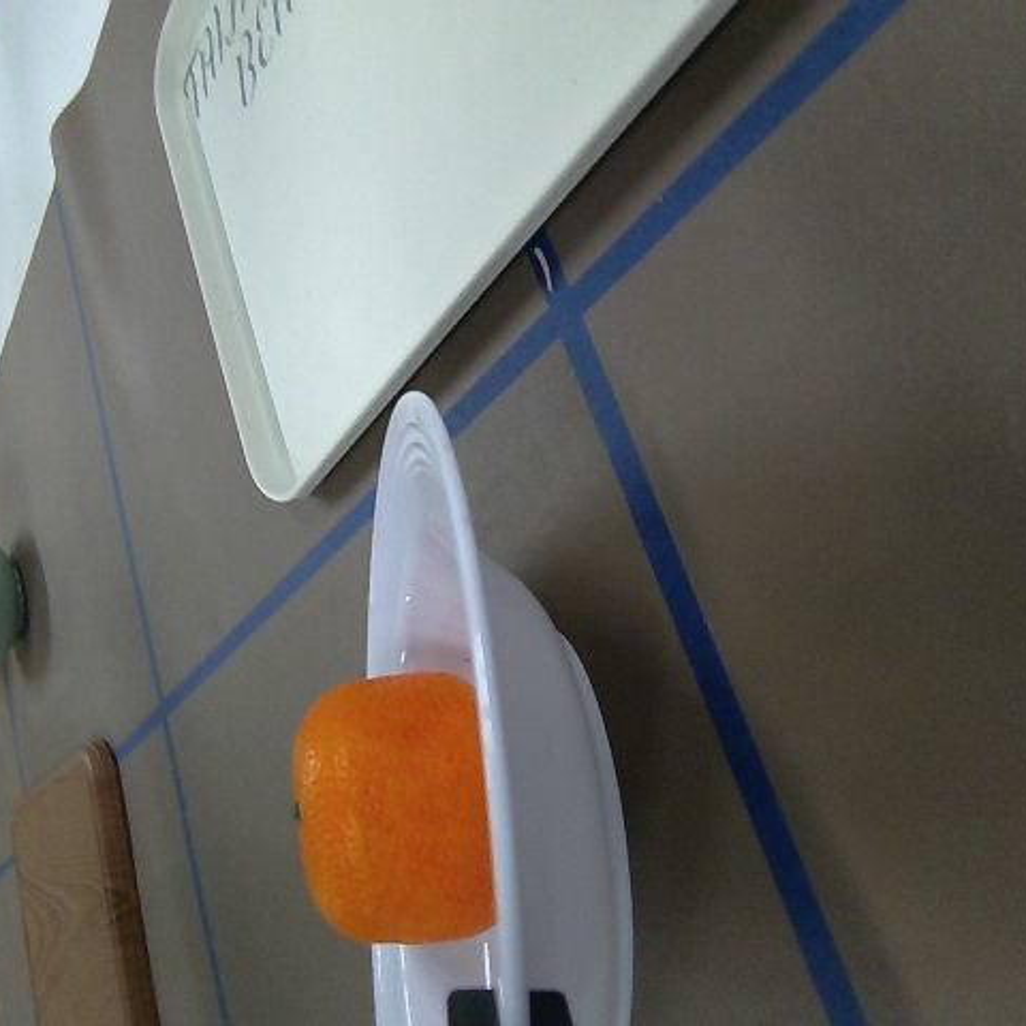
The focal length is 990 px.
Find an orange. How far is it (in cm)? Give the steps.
Location: (387, 747)
Endpoints: (379, 678), (403, 942)
Size in the image = √((403 - 379)² + (942 - 678)²) = 265 px
True size ≈ 5.5 cm
Distance from the camera = focal length · true size / size in the image = 990 · 5.5 / 265 = 20.5 cm
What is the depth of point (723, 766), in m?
0.24
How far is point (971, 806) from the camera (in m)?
0.20
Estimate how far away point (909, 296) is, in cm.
20.3
